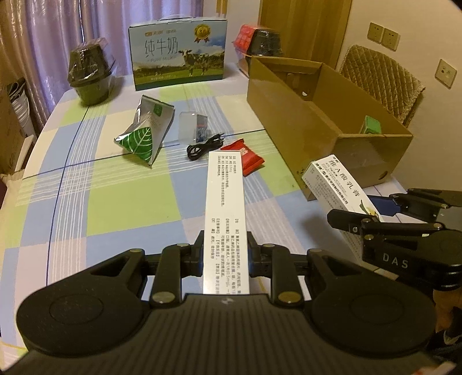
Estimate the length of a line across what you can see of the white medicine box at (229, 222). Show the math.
Real span ≈ 2.4 cm
Opposite edges: (204, 222), (245, 222)
Span in pixels = 245 − 204 = 41 px
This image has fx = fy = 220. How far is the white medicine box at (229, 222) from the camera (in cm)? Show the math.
Depth = focal length × real span / span in pixels = 220 × 2.4 / 41 = 12.9 cm
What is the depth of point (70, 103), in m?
0.510
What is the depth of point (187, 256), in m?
0.106
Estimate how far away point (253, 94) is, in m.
0.482
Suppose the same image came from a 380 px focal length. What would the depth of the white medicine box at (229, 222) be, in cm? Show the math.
Depth = focal length × real span / span in pixels = 380 × 2.4 / 41 = 22.2 cm
